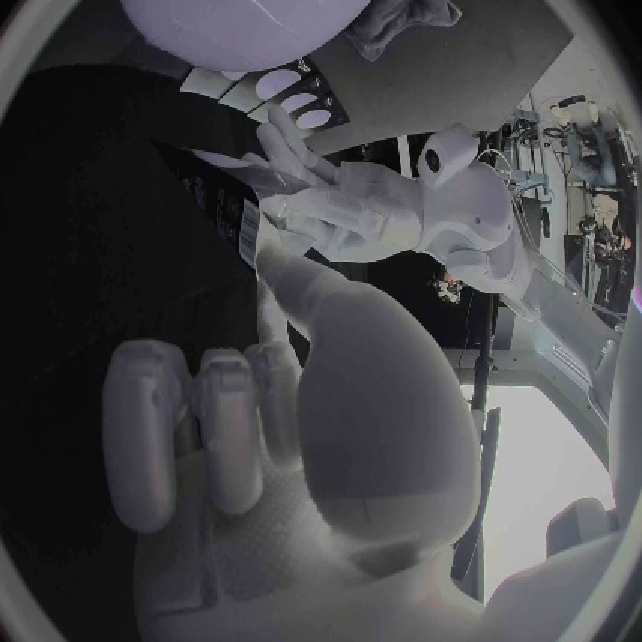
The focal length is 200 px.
If I drew a straight line from pixel [152, 259] to pixel [157, 278], how long would it be in centimeters? Number only.
4.7

What's the camera's distance to pixel [175, 280] in centimeters? Number only.
49.6

Compute the depth of pixel [157, 278] in camera coordinates. Give it in centimeters. Number only.
44.4

depth from camera for pixel [191, 289]
Give it in centimeters. Number only.
54.8

Is pixel [146, 307] at a shallower depth than pixel [172, 334]?
Yes

Please report the distance between the lens and pixel [480, 421]. Give it in centimeters. Number only.
43.4

